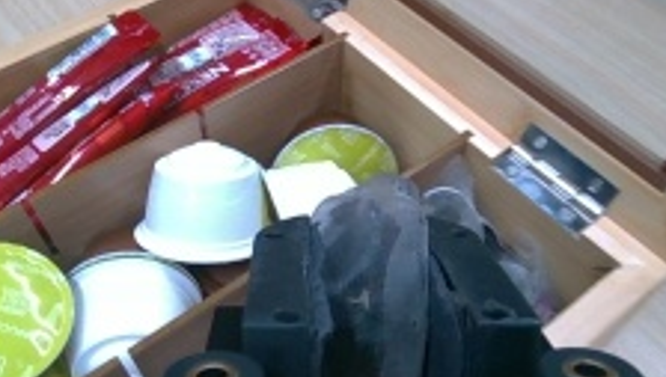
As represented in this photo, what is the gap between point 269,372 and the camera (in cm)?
7.3

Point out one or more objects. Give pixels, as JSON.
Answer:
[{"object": "dark clear-wrapped packet", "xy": [367, 313]}]

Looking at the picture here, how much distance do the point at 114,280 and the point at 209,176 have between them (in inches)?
1.85

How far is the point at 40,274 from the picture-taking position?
8.02 inches

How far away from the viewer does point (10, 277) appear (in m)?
0.200

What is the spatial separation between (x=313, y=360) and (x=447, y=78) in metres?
0.190

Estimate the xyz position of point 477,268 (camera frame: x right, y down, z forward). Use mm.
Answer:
(19, 11, 87)

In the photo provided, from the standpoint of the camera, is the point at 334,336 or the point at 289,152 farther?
the point at 289,152

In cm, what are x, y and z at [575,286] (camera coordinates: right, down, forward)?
(8.2, 3.4, 22.2)

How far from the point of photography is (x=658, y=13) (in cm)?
22.7

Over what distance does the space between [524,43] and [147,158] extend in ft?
0.470

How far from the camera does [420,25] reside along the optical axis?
0.253 metres

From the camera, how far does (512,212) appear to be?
0.230 metres

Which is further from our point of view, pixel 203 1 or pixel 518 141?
pixel 203 1

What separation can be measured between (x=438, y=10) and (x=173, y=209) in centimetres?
12.5

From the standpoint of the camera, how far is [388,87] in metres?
0.256

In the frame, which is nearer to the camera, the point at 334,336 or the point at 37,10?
the point at 334,336

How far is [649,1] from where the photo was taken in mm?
229
